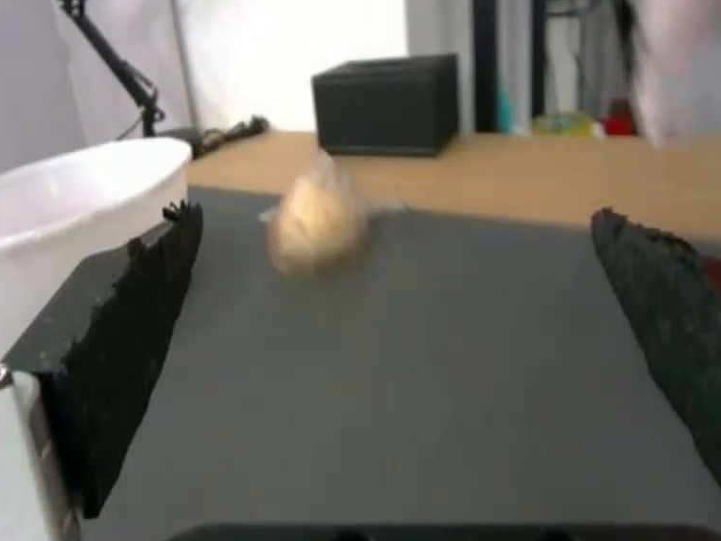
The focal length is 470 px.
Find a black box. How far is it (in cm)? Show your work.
Pixel: (390, 104)
Edges: (315, 108), (457, 104)
Size in pixels = √((457 - 315)² + (108 - 104)²) = 142 px
True size ≈ 22.0 cm
Distance from the camera = focal length × true size / size in pixels = 470 × 22.0 / 142 = 72.8 cm
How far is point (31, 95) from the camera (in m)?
1.089
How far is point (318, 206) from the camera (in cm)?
44.4
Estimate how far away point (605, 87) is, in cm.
254.6
